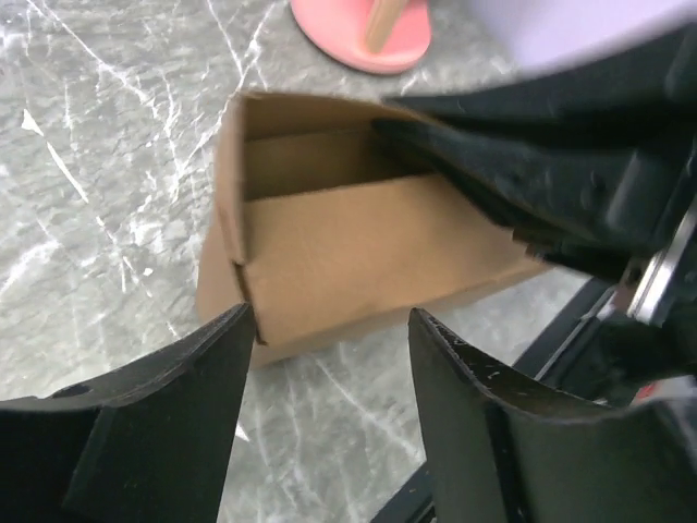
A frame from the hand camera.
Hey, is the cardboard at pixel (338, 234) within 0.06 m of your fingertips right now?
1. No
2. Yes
2
